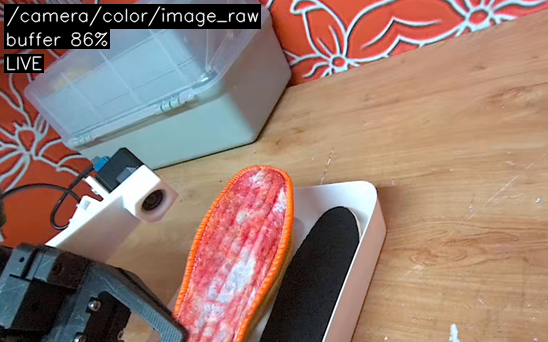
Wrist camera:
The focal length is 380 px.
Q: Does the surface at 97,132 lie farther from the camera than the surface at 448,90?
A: yep
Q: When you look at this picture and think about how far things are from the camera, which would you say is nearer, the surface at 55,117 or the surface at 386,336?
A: the surface at 386,336
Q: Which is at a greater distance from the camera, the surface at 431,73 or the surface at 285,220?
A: the surface at 431,73
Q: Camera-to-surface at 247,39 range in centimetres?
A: approx. 59.8 cm
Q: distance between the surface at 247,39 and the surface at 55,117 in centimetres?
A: approx. 38.7 cm
